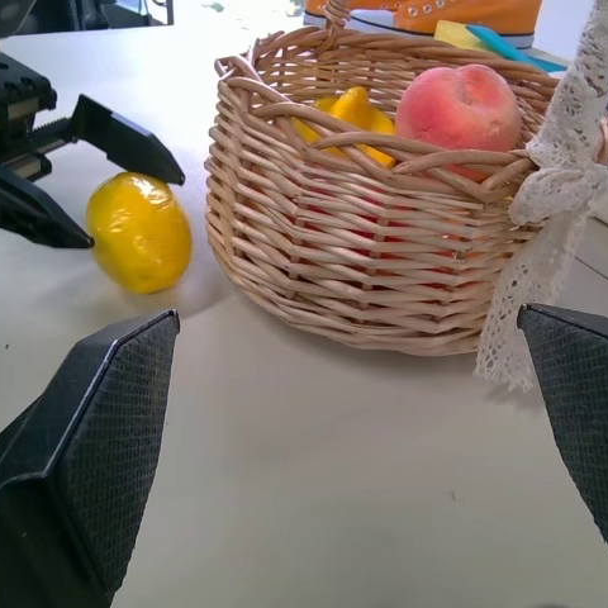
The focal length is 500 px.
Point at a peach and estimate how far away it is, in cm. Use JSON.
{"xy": [457, 107], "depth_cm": 25.7}
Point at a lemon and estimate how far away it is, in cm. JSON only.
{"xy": [139, 231], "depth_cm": 24.6}
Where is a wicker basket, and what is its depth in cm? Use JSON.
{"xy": [375, 241], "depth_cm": 19.7}
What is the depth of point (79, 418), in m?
0.062
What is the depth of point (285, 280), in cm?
22.5
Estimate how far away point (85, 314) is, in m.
0.250
